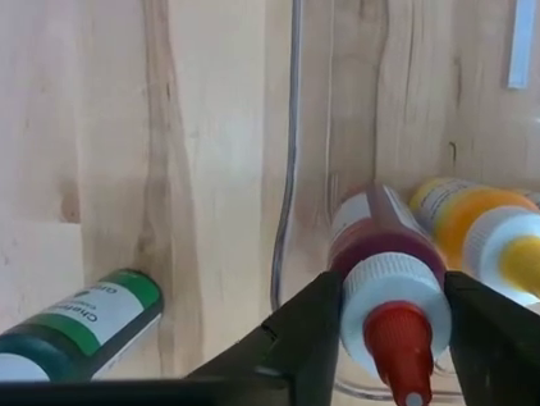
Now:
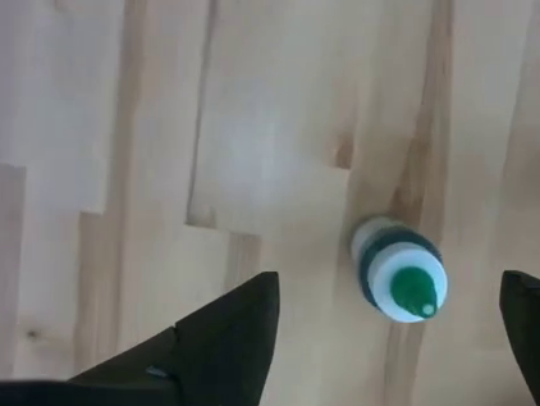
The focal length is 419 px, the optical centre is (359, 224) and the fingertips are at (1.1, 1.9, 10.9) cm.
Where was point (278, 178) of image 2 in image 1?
out of view
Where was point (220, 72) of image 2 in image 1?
out of view
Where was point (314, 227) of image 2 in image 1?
[52, 288]
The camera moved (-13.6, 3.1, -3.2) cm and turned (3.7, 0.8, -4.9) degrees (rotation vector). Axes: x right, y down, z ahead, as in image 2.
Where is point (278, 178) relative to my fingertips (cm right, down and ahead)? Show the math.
Match in image 1: out of view, so can't triangulate
Estimated depth ≈ 23.4 cm
Right of the camera = (x − centre x) × depth / focal length = (278 − 359) × 23.4 / 419 = -4.5 cm
Down from the camera = (y − centre y) × depth / focal length = (178 − 224) × 23.4 / 419 = -2.6 cm
From the fingertips = (right, down, depth) − fingertips = (-4.5, -2.6, 23.4) − (1.1, 1.9, 10.9) = (-5.6, -4.5, 12.5) cm
Between the fingers? no
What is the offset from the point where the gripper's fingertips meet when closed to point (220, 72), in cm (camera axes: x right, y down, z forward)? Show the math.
Match in image 1: out of view, so can't triangulate
Estimated depth ≈ 22.6 cm
Right of the camera = (x − centre x) × depth / focal length = (220 − 359) × 22.6 / 419 = -7.5 cm
Down from the camera = (y − centre y) × depth / focal length = (72 − 224) × 22.6 / 419 = -8.2 cm
From the fingertips = (right, down, depth) − fingertips = (-7.5, -8.2, 22.6) − (1.1, 1.9, 10.9) = (-8.6, -10.1, 11.7) cm
Between the fingers? no
